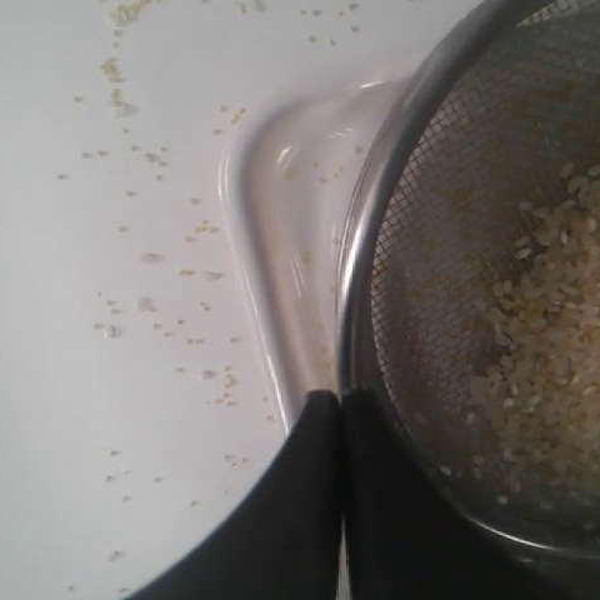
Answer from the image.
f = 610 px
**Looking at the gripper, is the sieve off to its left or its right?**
right

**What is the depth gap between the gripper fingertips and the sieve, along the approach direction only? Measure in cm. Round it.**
8cm

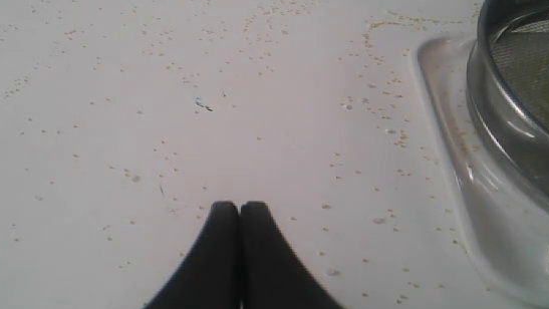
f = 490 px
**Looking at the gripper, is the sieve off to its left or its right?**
right

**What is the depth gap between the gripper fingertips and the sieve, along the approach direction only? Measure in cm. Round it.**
22cm

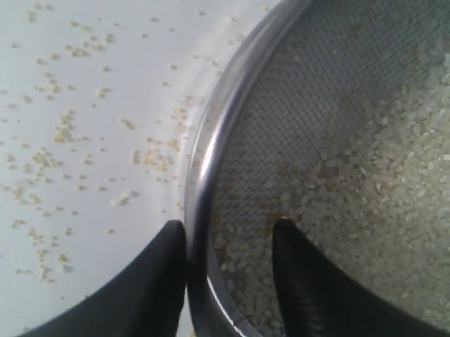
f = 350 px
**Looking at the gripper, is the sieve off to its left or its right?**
right

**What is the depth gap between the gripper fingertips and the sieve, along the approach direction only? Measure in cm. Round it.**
4cm

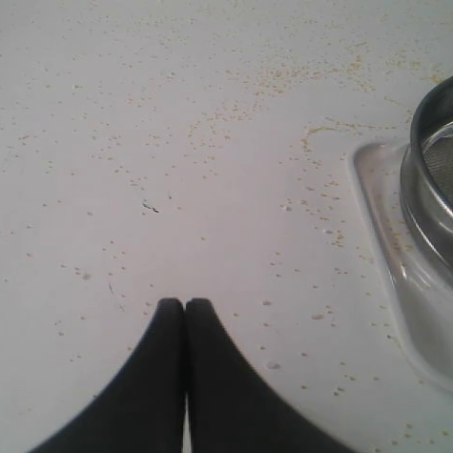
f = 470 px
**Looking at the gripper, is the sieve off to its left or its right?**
right

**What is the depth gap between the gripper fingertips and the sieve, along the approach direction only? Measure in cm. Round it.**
22cm

